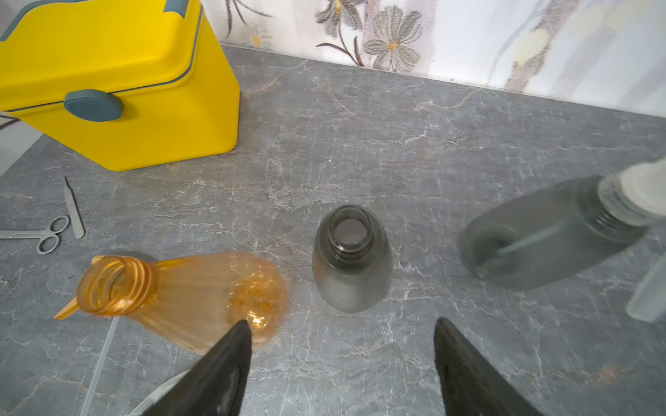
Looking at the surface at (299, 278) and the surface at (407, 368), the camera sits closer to the surface at (407, 368).
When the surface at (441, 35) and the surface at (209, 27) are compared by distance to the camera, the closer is the surface at (209, 27).
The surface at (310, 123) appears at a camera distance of 38 cm.
